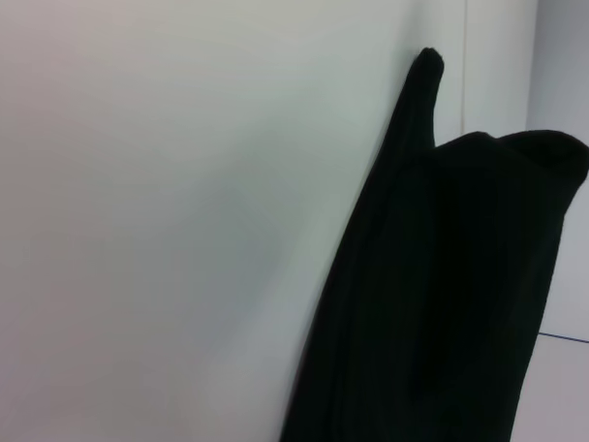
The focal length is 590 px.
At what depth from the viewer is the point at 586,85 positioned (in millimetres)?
924

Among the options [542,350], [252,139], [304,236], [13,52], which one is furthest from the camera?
[542,350]

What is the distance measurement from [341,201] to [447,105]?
166mm

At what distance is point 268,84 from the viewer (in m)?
0.126

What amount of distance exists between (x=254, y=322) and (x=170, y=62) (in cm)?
6.3

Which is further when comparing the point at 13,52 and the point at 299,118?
the point at 299,118

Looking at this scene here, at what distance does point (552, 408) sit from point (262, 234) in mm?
1098

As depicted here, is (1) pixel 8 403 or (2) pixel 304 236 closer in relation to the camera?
(1) pixel 8 403

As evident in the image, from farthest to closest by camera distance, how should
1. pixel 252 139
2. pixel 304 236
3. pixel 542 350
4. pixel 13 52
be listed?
pixel 542 350, pixel 304 236, pixel 252 139, pixel 13 52

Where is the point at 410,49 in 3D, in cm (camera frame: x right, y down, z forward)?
(4.6, -6.8, 23.6)

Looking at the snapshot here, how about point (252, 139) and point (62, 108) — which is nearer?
point (62, 108)

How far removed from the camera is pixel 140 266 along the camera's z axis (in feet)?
0.305

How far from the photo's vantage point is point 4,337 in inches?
2.80

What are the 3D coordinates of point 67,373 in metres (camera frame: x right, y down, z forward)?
(-0.031, 0.021, 0.081)

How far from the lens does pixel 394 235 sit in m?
0.217

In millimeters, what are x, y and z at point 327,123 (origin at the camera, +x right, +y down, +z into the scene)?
(9, -27, 162)

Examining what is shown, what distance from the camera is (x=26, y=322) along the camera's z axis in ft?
0.242

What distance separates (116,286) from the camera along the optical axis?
8.9 centimetres

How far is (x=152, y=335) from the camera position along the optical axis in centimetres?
9.8

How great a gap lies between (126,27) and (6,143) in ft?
0.085

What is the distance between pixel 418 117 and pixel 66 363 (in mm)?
187

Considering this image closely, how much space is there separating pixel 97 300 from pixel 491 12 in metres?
0.420

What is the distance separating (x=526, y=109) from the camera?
0.921 metres
